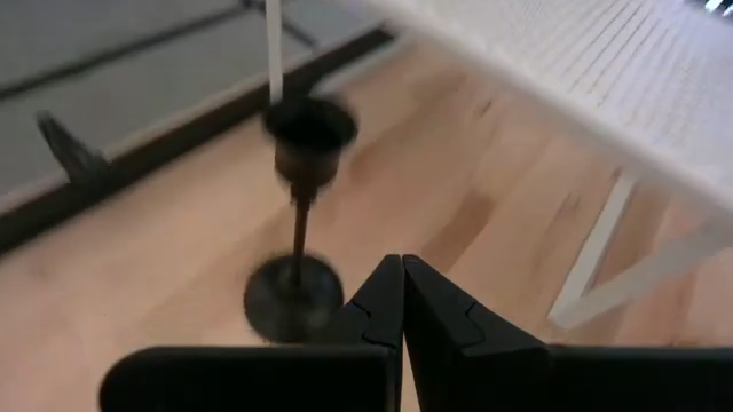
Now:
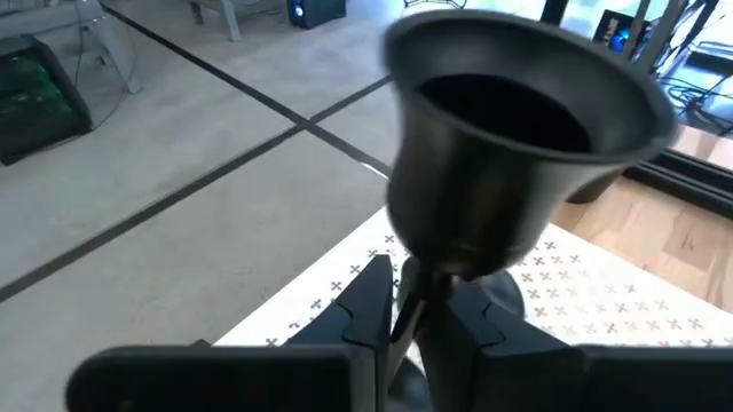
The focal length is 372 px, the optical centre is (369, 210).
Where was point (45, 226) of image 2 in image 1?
out of view
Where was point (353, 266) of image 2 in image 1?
out of view
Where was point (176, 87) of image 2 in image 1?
out of view
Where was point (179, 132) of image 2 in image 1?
out of view
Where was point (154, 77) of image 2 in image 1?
out of view
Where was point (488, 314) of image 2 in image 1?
on the gripper
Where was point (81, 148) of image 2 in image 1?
out of view
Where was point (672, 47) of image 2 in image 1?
out of view
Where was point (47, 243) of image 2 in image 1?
out of view
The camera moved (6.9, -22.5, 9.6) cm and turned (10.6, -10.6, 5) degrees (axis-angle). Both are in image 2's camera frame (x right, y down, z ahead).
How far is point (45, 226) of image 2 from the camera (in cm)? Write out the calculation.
Same point in image 1: out of view, so can't triangulate
Depth by eye ≈ 167.5 cm
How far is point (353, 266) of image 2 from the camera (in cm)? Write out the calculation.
Same point in image 1: out of view, so can't triangulate
Depth by eye ≈ 25.1 cm
